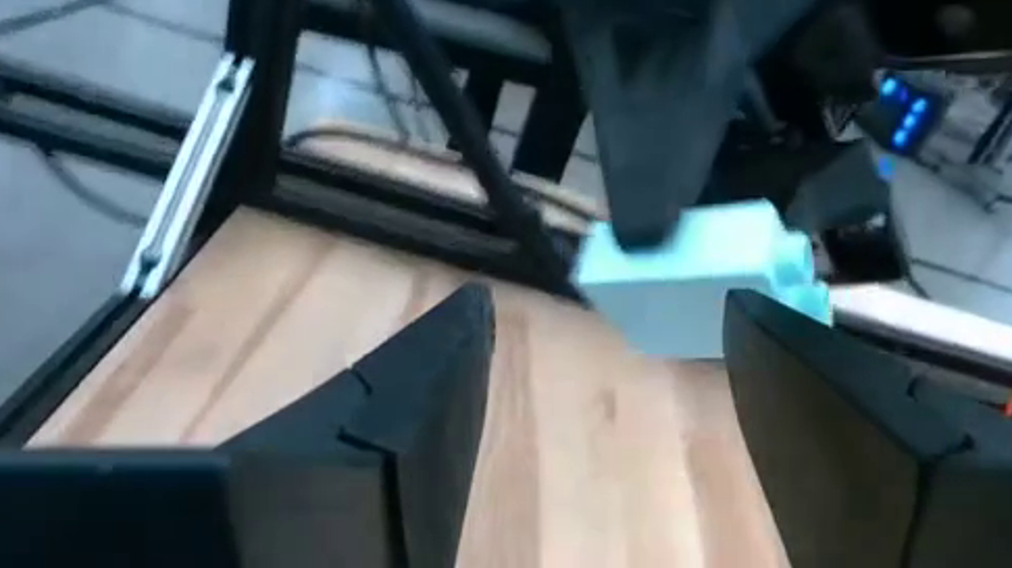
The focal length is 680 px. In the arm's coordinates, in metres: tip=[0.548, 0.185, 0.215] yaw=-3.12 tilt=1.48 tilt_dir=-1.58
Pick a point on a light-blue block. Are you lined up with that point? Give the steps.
Light-blue block: at (659, 288)
Where the gripper would land, going straight down: below the picture
Gap right in the picture ≈ 0.012 m
Gap up in the picture ≈ 0.017 m
Picture right, in the arm's axes = (cos(yaw), sin(yaw)) = (cos(-3.12), sin(-3.12)) = (-1.000, -0.022)
Picture up, in the arm's axes = (-sin(yaw), cos(yaw)) = (0.022, -1.000)
Move = gap right × picture right + gap up × picture up = 0.012 × (-1.000, -0.022) + 0.017 × (0.022, -1.000) = (-0.012, -0.017) m
Target = tip + move = (0.548, 0.185) + (-0.012, -0.017) = (0.536, 0.168) m
Distance to move = √((-0.012)² + (-0.017)²) = 0.021 m
Lined up (within 0.02 m)? 0.021 ≥ 0.02, so no
